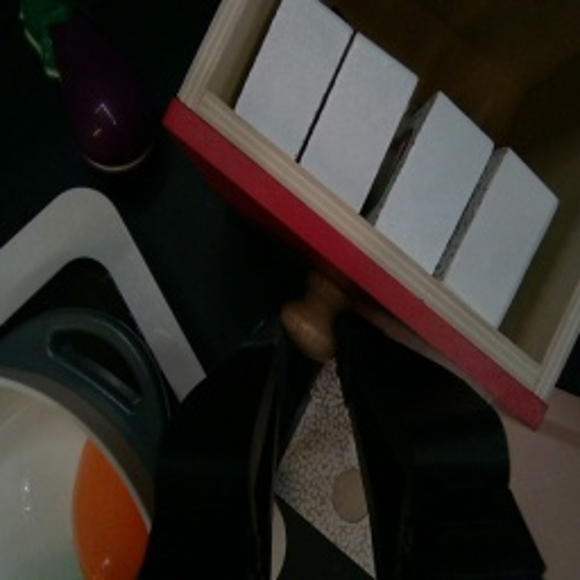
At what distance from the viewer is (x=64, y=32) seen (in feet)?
0.493

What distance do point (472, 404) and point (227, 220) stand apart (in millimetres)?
123

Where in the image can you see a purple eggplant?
(100,103)

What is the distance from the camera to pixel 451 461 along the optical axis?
7.1 centimetres

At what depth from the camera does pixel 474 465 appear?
0.233 ft

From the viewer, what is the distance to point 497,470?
0.071 m

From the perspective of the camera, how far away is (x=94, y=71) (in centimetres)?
14.5

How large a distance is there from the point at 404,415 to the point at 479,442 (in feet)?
0.049

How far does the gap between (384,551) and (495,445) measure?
1.76 inches

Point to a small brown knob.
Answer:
(311,320)

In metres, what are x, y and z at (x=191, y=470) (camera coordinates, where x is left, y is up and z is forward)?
(0.020, -0.027, 0.070)

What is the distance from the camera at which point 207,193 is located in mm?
169

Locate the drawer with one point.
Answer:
(363, 266)

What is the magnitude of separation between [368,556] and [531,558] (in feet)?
0.373

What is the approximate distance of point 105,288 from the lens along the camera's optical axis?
6.34 inches

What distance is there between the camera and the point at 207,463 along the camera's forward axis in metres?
0.071

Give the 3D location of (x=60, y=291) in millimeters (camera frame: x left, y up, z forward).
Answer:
(105, -1, 160)
